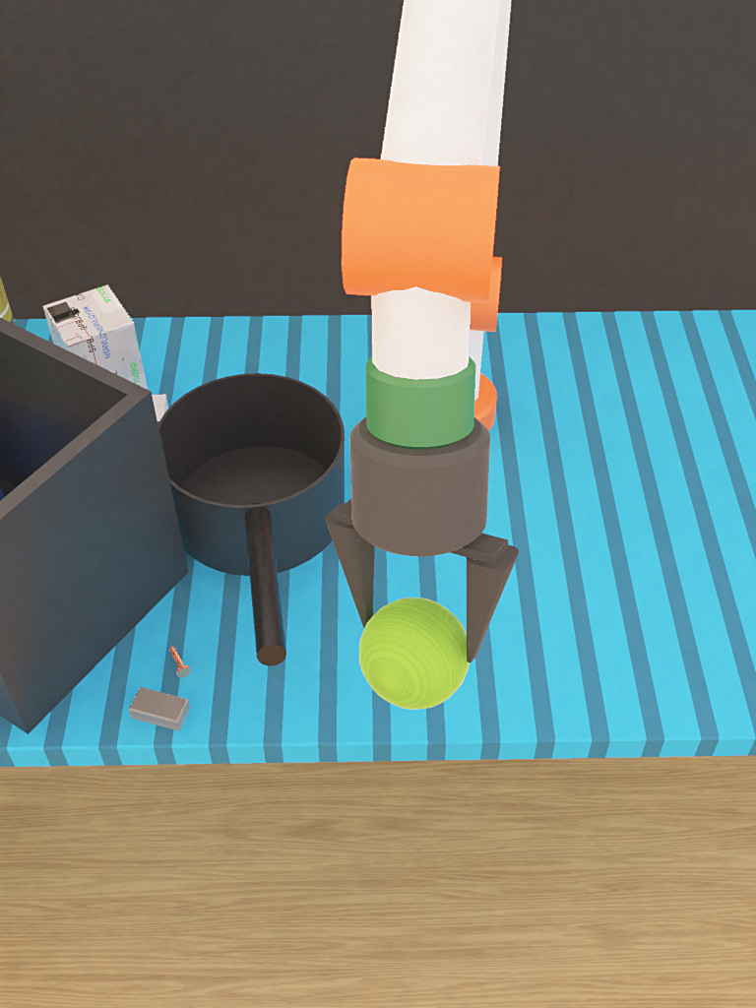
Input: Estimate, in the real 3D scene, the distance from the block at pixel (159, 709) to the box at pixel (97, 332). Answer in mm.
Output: 398
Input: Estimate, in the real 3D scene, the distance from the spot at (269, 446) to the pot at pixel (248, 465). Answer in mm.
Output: 32
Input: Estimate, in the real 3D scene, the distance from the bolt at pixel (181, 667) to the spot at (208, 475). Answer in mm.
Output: 227
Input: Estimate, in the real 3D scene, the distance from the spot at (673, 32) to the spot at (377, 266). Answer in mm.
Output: 869
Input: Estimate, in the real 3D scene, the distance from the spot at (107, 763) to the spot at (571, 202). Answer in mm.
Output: 890
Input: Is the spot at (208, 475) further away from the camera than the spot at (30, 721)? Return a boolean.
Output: true
